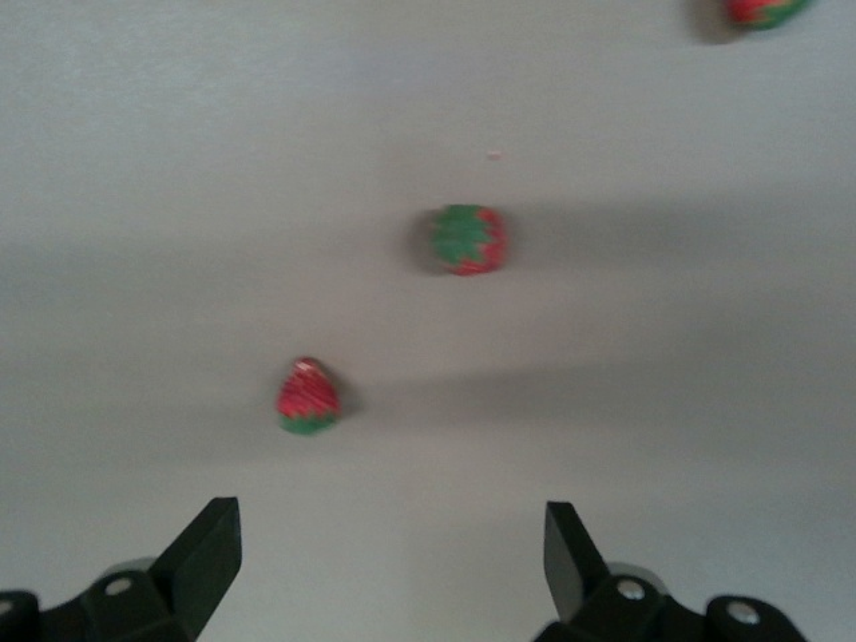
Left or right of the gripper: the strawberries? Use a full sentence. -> Relative to the end effector, the strawberries falls on the right.
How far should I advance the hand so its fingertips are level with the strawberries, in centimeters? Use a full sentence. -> Looking down the gripper's axis, the fingertips are behind the strawberries by 6.2 centimeters.
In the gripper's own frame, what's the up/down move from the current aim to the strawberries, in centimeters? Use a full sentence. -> In end-effector coordinates, the vertical delta from the gripper's pointing axis to the strawberries is 8.8 centimeters up.
